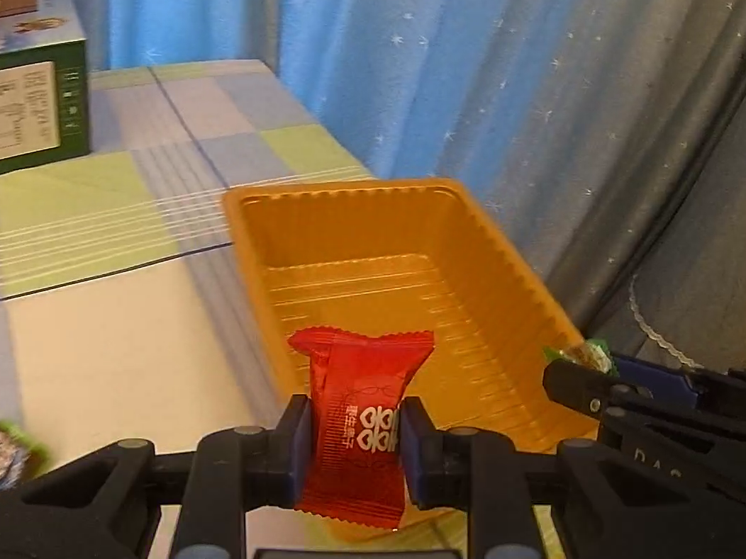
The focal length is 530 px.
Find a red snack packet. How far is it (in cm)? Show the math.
Location: (358, 375)
Edge pixels: (354, 522), (361, 335)
Size in the image = sqrt((361 - 354)^2 + (522 - 335)^2) = 187 px
Actual size ≈ 5.6 cm
Distance from the camera = focal length * actual size / size in the image = 530 * 5.6 / 187 = 15.9 cm
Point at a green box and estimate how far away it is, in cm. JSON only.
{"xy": [0, 103], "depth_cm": 39.4}
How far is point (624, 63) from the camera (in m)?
0.886
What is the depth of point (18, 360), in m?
0.311
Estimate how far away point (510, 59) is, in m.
0.911
